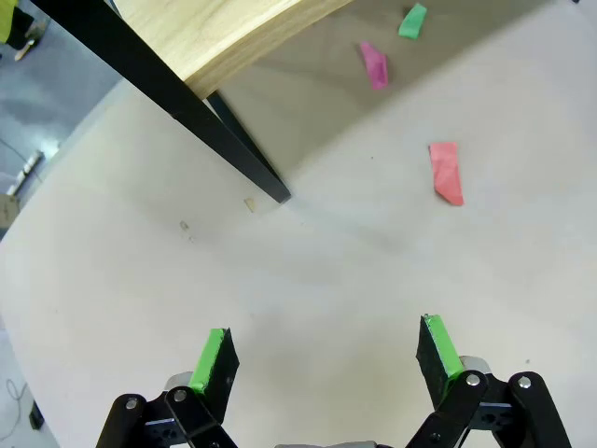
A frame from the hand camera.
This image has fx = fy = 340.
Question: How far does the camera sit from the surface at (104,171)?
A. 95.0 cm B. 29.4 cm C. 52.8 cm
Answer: B

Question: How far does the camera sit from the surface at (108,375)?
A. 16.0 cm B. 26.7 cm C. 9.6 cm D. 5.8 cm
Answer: B

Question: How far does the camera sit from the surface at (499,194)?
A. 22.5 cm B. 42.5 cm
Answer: A

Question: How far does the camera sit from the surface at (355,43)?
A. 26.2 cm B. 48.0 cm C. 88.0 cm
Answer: A

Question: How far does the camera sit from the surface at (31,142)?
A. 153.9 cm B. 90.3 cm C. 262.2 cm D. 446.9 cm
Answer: A

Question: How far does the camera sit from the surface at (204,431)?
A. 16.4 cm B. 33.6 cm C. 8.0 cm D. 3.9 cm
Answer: C

